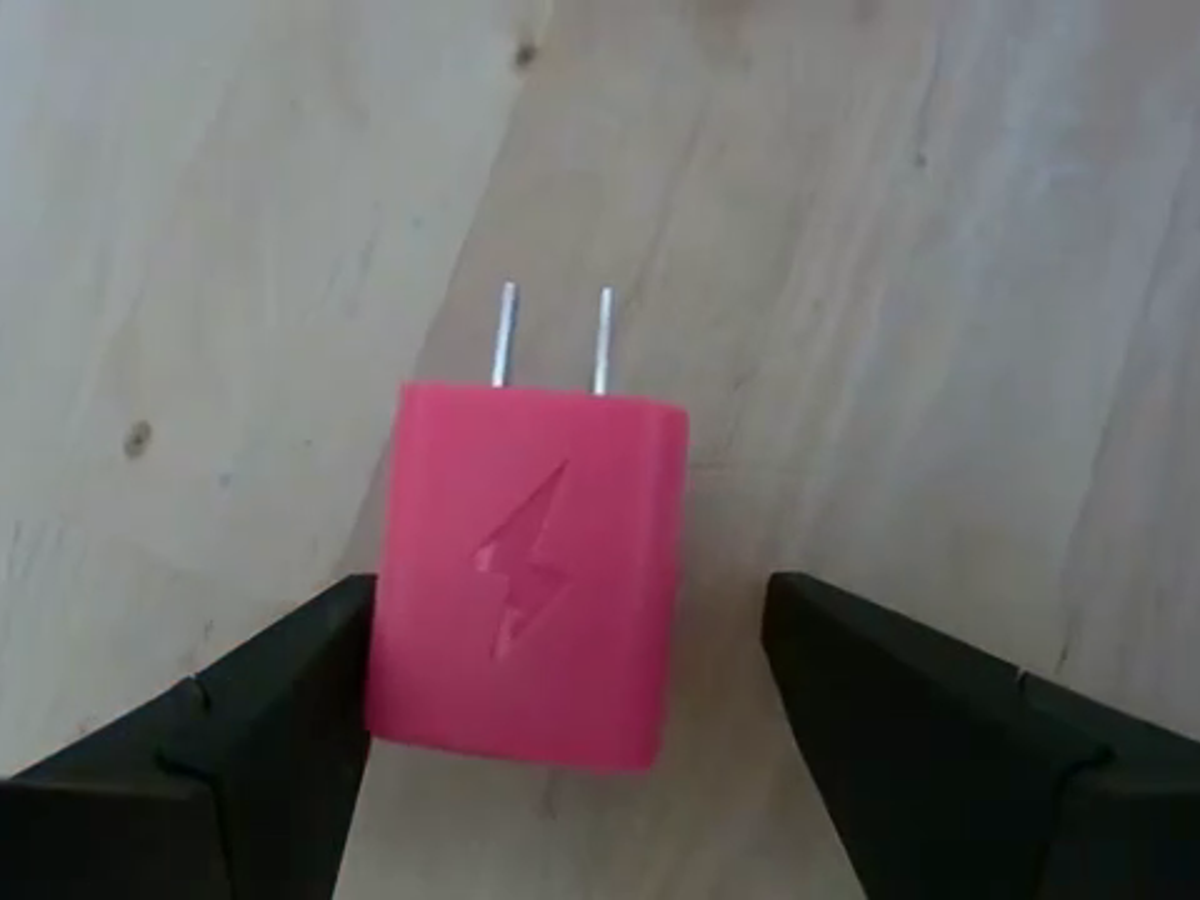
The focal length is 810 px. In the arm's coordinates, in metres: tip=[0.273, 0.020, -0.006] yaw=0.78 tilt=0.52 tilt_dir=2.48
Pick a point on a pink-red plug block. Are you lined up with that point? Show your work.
Pink-red plug block: pixel (528, 573)
Going straight down, the gripper lands at: (571, 600)
Offset right in the image ≈ -0.004 m
Offset up in the image ≈ 0.003 m
Image right, in the arm's axes = (cos(yaw), sin(yaw)) = (cos(0.78), sin(0.78)) = (0.711, 0.703)
Image up, in the arm's axes = (-sin(yaw), cos(yaw)) = (-0.703, 0.711)
Move = offset right × image right + offset up × image up = -0.004 × (0.711, 0.703) + 0.003 × (-0.703, 0.711) = (-0.005, -0.001) m
New position = tip + move = (0.273, 0.020) + (-0.005, -0.001) = (0.268, 0.019) m
Distance to move = √((-0.005)² + (-0.001)²) = 0.005 m
Lined up (within 0.02 m)? 0.005 < 0.02, so yes
